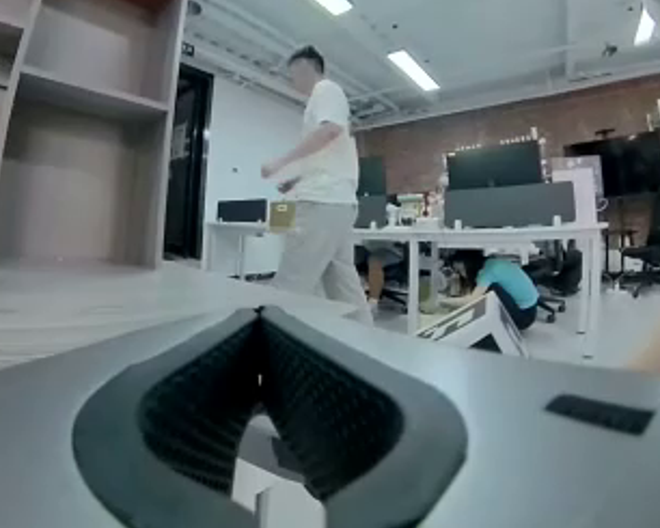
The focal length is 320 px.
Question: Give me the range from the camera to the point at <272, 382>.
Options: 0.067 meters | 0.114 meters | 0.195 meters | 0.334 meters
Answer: 0.114 meters

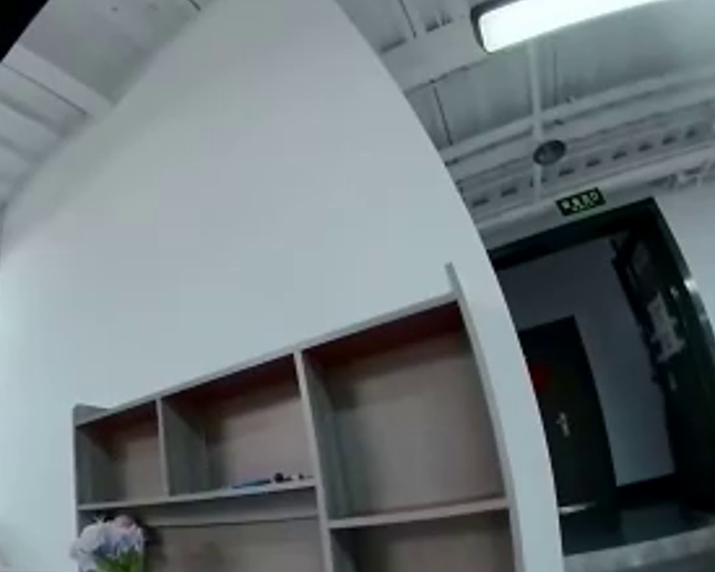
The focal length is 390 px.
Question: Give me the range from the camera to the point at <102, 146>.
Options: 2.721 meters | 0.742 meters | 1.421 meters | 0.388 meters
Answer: 1.421 meters

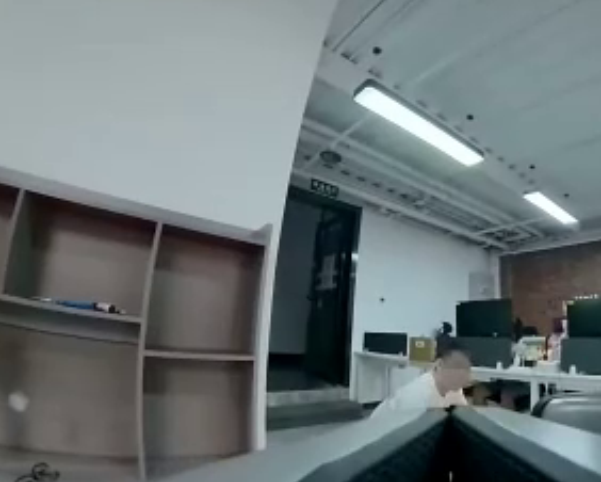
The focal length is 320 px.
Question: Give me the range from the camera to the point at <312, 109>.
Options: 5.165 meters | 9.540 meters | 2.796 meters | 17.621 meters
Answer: 2.796 meters

